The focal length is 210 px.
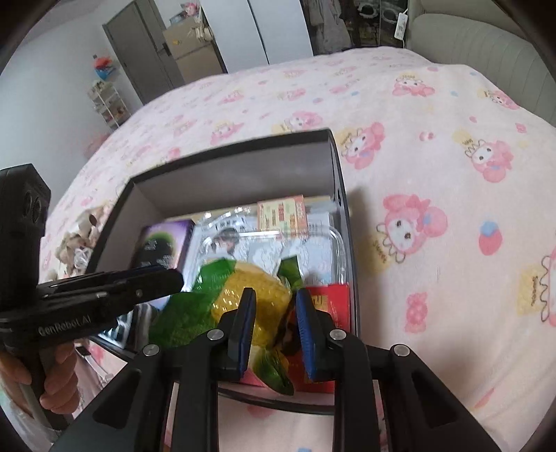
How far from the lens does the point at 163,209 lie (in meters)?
0.316

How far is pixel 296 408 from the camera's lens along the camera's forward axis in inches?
3.51

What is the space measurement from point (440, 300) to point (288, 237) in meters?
0.154

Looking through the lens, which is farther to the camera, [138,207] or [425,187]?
[138,207]

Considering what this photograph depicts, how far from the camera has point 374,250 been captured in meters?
0.198

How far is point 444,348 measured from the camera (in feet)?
0.360

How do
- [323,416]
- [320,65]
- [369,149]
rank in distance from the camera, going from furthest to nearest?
[320,65]
[369,149]
[323,416]

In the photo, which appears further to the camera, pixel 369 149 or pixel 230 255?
pixel 369 149

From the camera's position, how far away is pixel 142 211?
0.294 metres

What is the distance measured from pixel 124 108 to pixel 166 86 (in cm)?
57.8

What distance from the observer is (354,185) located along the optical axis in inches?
9.85

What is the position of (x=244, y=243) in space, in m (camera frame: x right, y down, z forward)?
(-0.033, 0.006, 0.222)

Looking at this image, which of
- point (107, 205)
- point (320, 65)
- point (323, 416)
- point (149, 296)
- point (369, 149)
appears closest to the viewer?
point (149, 296)

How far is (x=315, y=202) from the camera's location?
24.1 cm

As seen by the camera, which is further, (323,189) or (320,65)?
(320,65)

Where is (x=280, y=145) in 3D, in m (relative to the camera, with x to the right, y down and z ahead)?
(0.006, -0.101, 0.220)

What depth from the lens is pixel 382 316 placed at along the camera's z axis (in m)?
0.156

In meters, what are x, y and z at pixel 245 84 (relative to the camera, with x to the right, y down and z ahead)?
(-0.103, -0.527, 0.594)

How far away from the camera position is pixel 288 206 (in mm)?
235

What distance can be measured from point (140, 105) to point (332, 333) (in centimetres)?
321.9

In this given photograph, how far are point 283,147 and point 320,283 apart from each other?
149 mm

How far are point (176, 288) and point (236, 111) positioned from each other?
1.694ft

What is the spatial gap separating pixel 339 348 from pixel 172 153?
548mm
